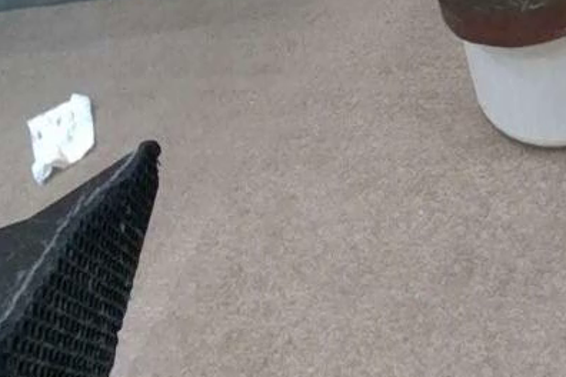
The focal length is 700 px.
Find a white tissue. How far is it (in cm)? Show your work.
Pixel: (62, 134)
Endpoints: (31, 154), (93, 119)
Size in the image = sqrt((93 - 31)**2 + (154 - 119)**2) = 71 px
True size ~ 9.4 cm
Distance = focal length * true size / size in the image = 700 * 9.4 / 71 = 92.7 cm
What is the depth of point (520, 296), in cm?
58.4
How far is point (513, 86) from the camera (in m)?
0.68
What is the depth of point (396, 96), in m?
0.82
